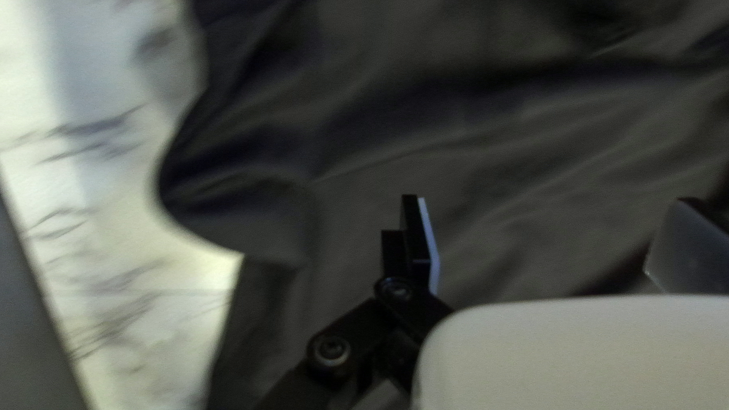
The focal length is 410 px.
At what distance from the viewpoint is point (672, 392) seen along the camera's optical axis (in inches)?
2.57

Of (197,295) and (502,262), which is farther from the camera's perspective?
(197,295)

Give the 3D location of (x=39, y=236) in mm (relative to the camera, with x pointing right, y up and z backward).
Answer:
(-245, -15, -312)

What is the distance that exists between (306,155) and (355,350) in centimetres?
18.2

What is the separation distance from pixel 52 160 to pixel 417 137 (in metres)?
0.250

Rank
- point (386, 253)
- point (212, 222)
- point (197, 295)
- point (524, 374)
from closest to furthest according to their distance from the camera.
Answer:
point (524, 374)
point (386, 253)
point (212, 222)
point (197, 295)

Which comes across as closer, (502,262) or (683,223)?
(683,223)

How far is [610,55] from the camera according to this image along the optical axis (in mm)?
219

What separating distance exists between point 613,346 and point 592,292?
22.4 cm

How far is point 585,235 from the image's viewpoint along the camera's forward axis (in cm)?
25.4

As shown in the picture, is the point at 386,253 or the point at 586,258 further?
the point at 586,258

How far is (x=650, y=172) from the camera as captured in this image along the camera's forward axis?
0.235 metres

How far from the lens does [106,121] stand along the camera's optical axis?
0.885 ft

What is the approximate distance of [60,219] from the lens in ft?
0.997

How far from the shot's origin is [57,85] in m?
0.265

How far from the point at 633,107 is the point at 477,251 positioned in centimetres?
11.7

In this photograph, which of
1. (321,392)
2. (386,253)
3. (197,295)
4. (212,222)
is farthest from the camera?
(197,295)

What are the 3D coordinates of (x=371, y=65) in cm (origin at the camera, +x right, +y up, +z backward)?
(0.2, 8.6, -23.6)

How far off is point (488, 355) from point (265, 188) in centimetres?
22.2

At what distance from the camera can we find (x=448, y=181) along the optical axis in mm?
254

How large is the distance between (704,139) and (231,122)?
270mm

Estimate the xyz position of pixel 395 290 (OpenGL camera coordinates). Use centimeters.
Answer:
(0.7, -1.9, -10.7)

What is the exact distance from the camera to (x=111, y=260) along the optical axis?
1.024ft
